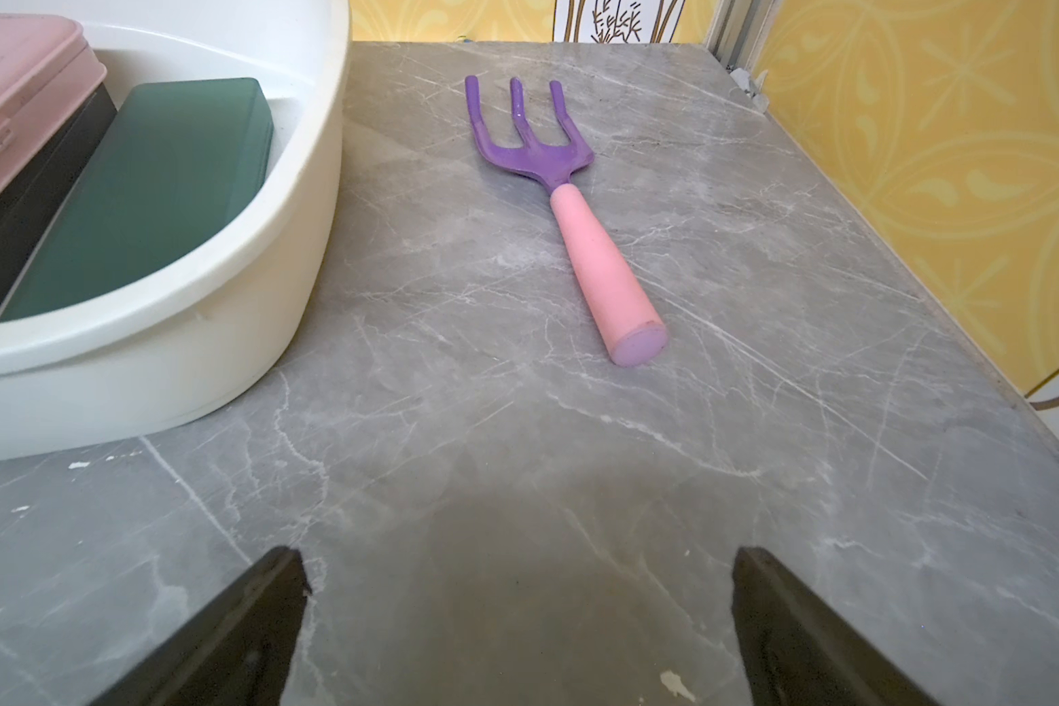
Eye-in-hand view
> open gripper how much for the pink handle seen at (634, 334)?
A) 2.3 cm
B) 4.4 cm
A) 2.3 cm
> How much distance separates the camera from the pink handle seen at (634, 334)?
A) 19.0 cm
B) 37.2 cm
A) 19.0 cm
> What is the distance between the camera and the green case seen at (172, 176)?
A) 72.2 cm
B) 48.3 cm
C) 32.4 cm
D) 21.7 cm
D) 21.7 cm
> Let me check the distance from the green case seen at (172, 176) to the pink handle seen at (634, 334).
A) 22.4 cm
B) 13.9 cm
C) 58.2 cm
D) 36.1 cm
A) 22.4 cm
